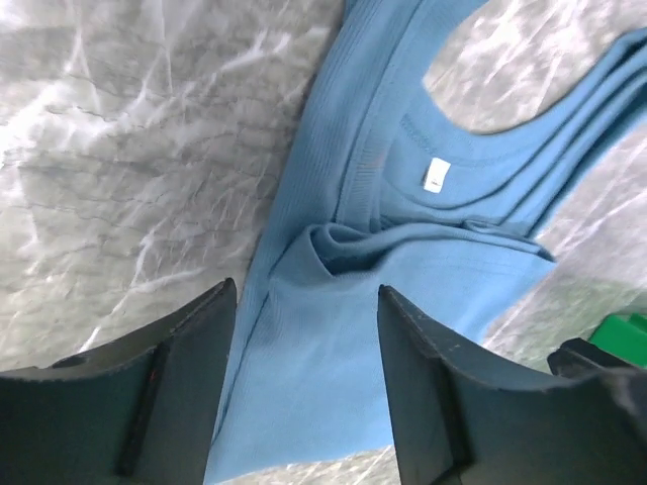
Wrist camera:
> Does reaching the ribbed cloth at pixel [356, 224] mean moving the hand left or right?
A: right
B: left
A
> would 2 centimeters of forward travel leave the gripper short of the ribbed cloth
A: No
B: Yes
B
